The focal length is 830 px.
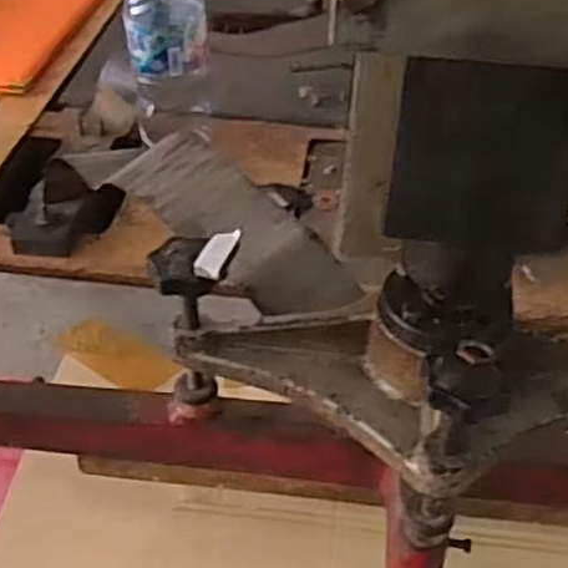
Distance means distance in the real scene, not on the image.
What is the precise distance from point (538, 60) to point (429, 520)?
0.205 m

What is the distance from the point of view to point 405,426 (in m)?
0.371

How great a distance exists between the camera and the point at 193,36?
691mm

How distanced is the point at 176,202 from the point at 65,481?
187 mm

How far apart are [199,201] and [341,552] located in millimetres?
225

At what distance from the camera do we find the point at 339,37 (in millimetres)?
278

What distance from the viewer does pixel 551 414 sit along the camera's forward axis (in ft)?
1.264

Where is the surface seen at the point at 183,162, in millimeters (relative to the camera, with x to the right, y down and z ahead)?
(-64, -77, 530)

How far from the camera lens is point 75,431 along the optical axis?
0.464 m

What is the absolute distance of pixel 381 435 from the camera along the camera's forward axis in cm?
36.9

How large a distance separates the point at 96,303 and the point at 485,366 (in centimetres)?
40.4

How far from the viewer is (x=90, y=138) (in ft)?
2.694

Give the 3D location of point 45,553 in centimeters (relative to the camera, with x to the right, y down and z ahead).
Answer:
(-13.9, 15.8, 47.6)

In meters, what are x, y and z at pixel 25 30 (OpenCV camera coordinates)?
(-0.317, -0.309, 1.014)

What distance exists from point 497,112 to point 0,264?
501 millimetres

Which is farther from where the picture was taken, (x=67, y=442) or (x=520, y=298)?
(x=520, y=298)

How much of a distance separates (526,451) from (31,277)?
41.9 cm

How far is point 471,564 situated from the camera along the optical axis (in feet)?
1.559

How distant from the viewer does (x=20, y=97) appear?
92.0cm
